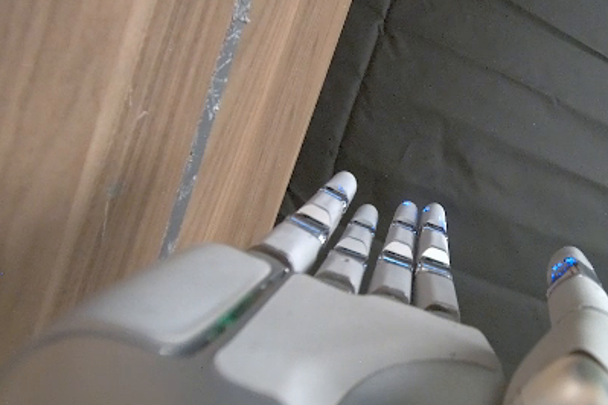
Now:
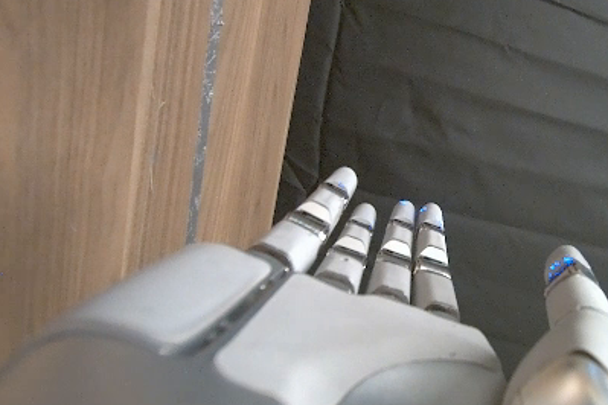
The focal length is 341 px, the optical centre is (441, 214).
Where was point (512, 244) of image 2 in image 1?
[537, 319]
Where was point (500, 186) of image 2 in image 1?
[531, 252]
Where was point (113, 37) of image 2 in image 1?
[75, 1]
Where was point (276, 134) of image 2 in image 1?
[284, 163]
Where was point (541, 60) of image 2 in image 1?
[590, 119]
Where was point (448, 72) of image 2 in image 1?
[488, 118]
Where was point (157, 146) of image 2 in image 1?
[124, 174]
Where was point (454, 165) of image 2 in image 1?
[483, 222]
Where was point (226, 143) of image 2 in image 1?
[223, 172]
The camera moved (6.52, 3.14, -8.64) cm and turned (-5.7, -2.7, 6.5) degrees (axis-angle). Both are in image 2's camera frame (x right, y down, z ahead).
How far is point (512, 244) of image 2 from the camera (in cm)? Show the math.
Same point in image 1: (537, 319)
Lens distortion: small, but non-square pixels can throw off triangulation
Estimated depth ≈ 66.6 cm
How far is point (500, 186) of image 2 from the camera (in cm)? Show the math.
Same point in image 1: (531, 252)
Lens distortion: small
Without the rotation = (531, 252) rotated by (5.7, 2.7, -6.5) degrees = (550, 207)
Shift in x = 550 - 500 = 50 px
Pixels from centre = 550 - 441 = 109 px
Depth = (focal length · move right - pixels from centre · move ahead) / shift = (341 · 6.52 - 109 · (-8.64)) / 50 = (2223.32 - (-941.76)) / 50 = 3165.08 / 50 = 63.3 cm
